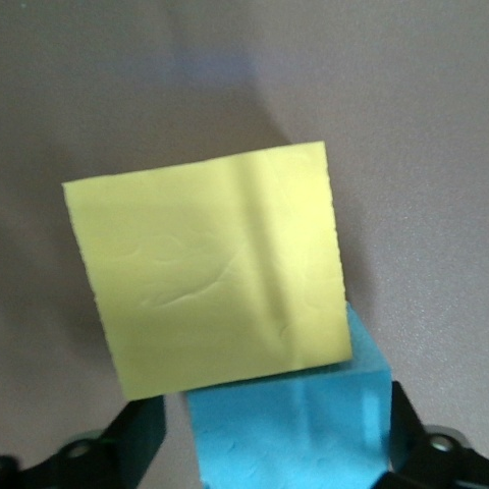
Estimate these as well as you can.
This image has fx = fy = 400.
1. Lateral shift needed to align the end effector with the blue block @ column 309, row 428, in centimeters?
right 1.3
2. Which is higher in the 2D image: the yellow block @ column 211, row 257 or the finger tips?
the yellow block @ column 211, row 257
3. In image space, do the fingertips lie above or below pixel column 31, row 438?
above
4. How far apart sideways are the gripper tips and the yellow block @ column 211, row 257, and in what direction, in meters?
left 0.012
